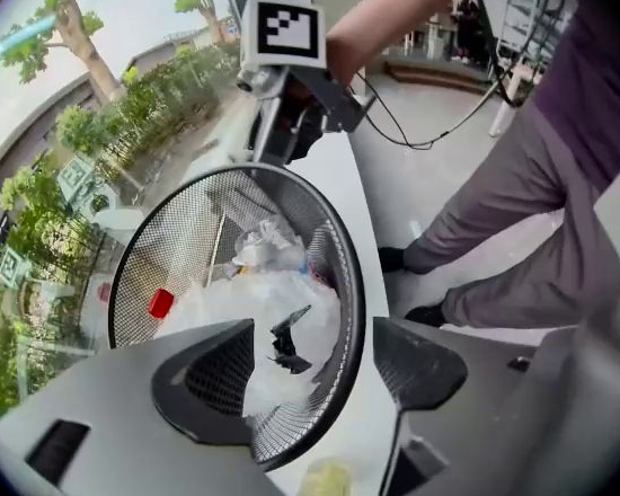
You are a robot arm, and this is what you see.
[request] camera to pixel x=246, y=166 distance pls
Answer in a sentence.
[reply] That's 15.6 cm.
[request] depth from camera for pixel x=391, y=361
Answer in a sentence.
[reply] The depth is 7.0 cm.
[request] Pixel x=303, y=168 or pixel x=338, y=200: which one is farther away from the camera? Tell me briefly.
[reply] Probably pixel x=303, y=168.
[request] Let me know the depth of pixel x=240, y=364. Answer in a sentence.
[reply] I'd say 7.0 cm.
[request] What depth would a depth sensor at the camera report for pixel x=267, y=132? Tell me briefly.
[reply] Estimated at 12.8 cm.
